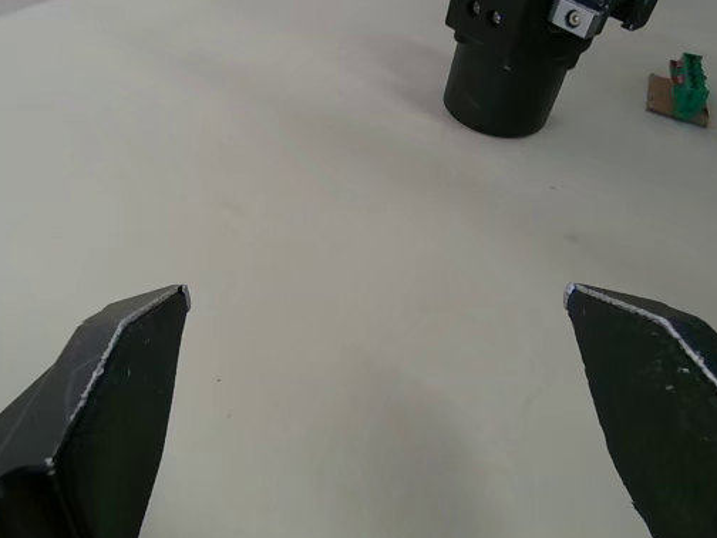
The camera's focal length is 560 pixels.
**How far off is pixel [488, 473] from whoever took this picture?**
About 13.6 centimetres.

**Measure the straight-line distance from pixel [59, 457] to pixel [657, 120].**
About 29.3 centimetres.

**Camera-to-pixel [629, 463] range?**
About 8.2 centimetres.

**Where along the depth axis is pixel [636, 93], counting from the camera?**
About 29.0 centimetres.

